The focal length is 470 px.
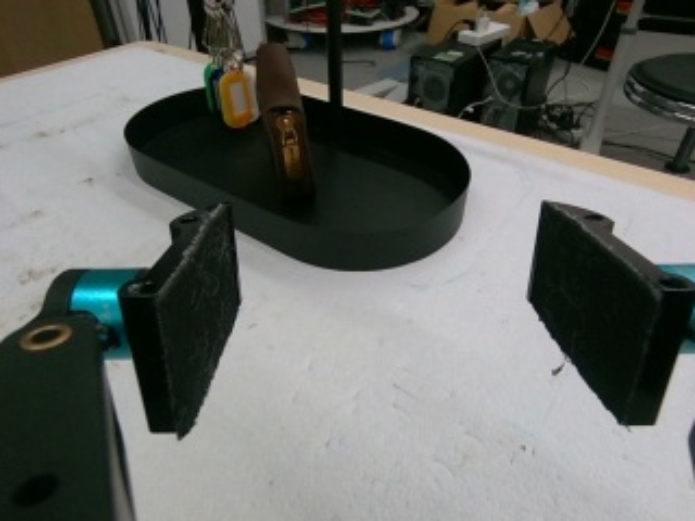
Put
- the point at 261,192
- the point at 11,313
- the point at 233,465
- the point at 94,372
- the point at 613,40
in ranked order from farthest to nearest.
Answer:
the point at 613,40 > the point at 261,192 > the point at 11,313 > the point at 233,465 > the point at 94,372

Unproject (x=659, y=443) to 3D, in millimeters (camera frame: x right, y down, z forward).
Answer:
(133, 79, 201)

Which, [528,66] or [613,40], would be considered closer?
[528,66]

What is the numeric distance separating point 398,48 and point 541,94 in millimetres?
1335

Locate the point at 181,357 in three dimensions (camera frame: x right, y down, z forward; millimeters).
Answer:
(-28, 16, 79)

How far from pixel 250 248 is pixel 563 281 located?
235 mm

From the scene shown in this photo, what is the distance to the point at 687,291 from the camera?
71mm

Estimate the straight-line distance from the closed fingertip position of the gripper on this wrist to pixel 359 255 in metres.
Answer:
0.169

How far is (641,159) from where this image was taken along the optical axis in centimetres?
168.2

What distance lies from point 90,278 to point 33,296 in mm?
237

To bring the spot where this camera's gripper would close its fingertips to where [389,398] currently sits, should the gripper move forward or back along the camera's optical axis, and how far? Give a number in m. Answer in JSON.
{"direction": "forward", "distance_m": 0.108}

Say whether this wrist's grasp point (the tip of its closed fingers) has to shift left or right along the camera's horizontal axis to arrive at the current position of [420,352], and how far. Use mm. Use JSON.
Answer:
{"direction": "right", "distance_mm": 28}

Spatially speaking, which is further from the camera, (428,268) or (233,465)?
(428,268)

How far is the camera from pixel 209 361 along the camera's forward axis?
0.091 m

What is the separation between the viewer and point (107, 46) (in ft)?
6.167

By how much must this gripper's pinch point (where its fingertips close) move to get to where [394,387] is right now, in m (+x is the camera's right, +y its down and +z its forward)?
(0.013, 0.054, 0.112)

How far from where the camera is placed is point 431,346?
243mm

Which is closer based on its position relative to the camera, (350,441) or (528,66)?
(350,441)

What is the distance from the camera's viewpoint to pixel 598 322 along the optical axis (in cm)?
8.8

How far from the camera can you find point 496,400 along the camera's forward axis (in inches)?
8.59

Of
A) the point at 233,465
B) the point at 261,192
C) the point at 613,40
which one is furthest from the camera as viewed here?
the point at 613,40

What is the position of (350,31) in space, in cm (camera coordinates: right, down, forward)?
(1.9, -130.5, 267.7)

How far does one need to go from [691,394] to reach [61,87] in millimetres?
647

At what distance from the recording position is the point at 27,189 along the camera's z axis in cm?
36.9

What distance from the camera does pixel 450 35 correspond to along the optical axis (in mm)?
1713

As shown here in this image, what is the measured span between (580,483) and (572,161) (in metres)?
0.284

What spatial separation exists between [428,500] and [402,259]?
14.1cm
